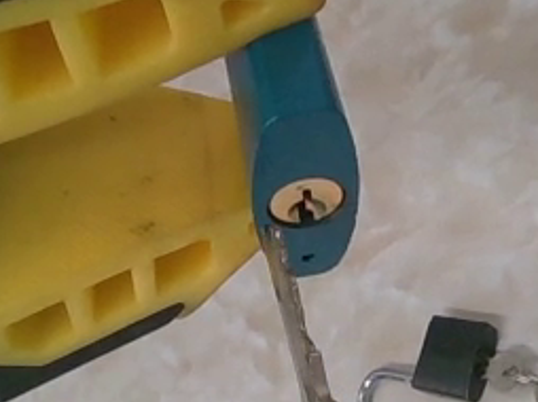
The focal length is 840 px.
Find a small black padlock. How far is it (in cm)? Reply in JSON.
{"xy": [458, 358], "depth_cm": 33.1}
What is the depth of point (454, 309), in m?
0.362
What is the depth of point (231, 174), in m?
0.140
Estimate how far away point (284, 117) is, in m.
0.104
